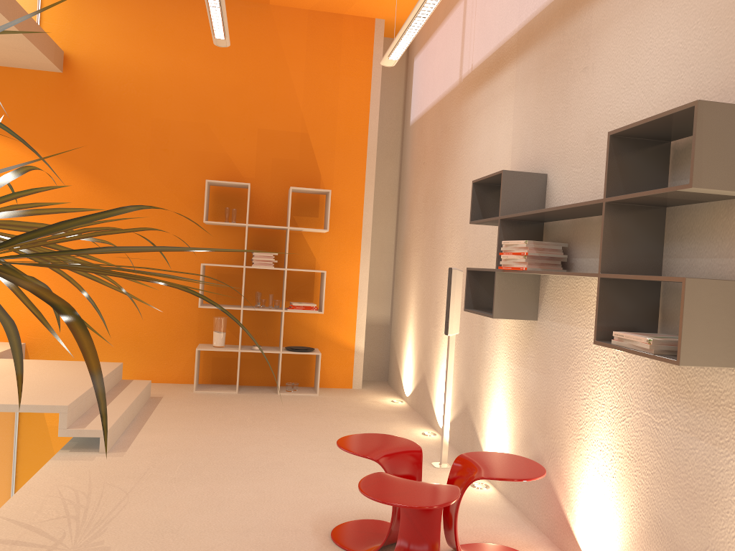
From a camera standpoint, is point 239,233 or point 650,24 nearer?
point 650,24

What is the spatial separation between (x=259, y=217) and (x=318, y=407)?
79.9 inches

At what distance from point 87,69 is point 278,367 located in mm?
3411

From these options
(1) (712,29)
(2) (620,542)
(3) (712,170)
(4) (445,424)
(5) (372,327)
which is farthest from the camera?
(5) (372,327)

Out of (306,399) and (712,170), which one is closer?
(712,170)

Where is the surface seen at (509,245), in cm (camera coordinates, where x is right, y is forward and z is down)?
(71, 319, -15)

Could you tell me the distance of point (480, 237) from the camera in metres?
4.37

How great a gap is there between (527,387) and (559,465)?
513 millimetres

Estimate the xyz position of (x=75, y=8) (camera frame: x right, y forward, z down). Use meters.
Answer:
(-2.79, 6.08, -2.55)

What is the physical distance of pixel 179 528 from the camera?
3.01 metres

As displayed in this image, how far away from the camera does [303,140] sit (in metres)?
6.49

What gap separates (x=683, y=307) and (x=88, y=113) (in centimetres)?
582

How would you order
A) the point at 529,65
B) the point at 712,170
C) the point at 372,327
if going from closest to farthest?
the point at 712,170 < the point at 529,65 < the point at 372,327

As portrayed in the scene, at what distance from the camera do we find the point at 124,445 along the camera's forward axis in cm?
422

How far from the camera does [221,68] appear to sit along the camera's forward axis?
633cm

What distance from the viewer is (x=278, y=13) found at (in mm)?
6407

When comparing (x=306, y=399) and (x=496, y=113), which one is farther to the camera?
(x=306, y=399)

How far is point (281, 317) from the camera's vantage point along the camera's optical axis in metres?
6.27

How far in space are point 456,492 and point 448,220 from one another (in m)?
3.01

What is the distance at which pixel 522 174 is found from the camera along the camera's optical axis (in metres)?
3.38

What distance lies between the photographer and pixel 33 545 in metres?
2.74

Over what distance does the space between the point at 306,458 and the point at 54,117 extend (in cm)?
420

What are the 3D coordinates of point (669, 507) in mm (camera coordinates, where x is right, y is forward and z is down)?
(1080, 2278, 831)
